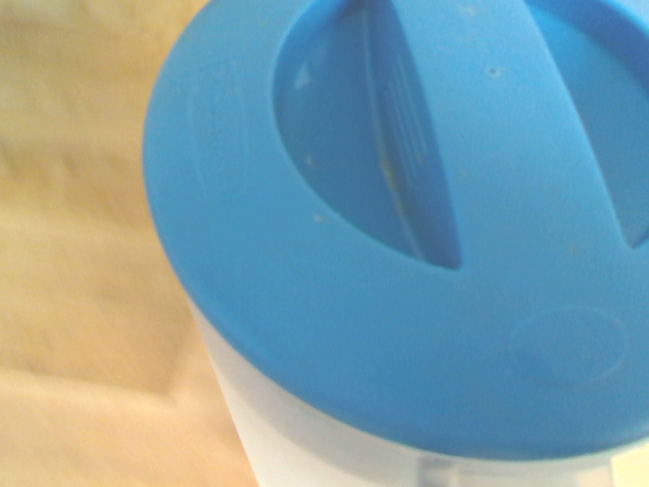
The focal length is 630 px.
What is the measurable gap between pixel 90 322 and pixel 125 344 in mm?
23

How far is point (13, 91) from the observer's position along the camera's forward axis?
390 mm

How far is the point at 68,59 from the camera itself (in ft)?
1.317

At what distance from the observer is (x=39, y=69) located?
1.302 ft

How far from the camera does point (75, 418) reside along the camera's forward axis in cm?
32.9

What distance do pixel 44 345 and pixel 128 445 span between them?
71mm

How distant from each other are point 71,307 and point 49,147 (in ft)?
0.328

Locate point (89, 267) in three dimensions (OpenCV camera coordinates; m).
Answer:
(-0.132, 0.013, 0.358)

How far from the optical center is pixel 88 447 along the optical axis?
32.4 cm

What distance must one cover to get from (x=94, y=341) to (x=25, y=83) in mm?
169

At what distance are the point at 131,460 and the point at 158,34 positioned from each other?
0.261 meters

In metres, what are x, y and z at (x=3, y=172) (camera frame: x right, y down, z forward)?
(-0.186, -0.041, 0.372)

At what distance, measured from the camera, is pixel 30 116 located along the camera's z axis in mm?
386

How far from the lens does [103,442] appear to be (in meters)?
0.326

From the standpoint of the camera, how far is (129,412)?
33.3 centimetres

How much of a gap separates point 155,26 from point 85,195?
0.125m

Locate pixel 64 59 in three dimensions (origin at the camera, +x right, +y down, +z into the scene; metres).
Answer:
(-0.163, -0.116, 0.401)

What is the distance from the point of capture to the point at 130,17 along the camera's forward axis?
41.6cm
